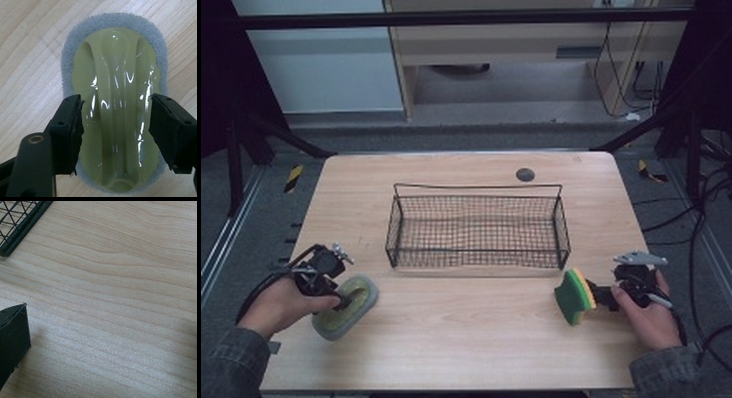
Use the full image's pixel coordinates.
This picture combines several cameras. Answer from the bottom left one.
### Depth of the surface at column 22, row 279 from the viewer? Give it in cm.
11.5 cm

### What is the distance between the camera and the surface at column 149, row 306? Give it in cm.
10.6 cm

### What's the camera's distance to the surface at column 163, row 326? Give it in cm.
10.0 cm

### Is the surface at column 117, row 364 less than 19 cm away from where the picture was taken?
yes

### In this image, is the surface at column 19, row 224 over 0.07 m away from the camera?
yes

